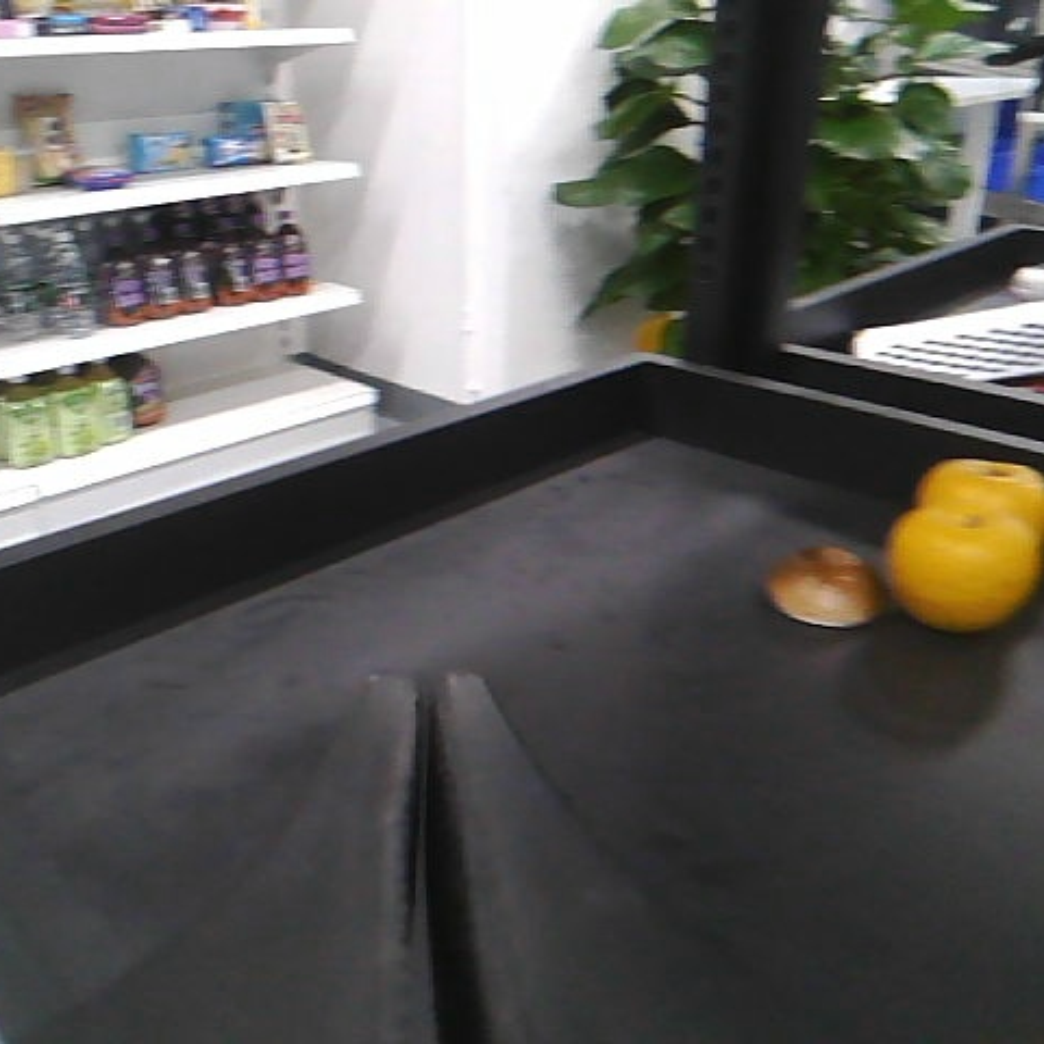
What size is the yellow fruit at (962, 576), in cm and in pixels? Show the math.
Real span ~ 7.2 cm
Endpoints: (956, 629), (970, 512)
Span in the image = sqrt((970 - 956)**2 + (629 - 512)**2) = 118 px
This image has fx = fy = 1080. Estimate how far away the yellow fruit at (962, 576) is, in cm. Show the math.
Distance from the camera = focal length * real span / span in the image = 1080 * 7.2 / 118 = 65.9 cm
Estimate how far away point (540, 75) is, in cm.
234.9
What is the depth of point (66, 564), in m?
0.669
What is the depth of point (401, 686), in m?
0.111
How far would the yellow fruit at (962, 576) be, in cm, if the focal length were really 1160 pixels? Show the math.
Distance from the camera = focal length * real span / span in the image = 1160 * 7.2 / 118 = 70.8 cm
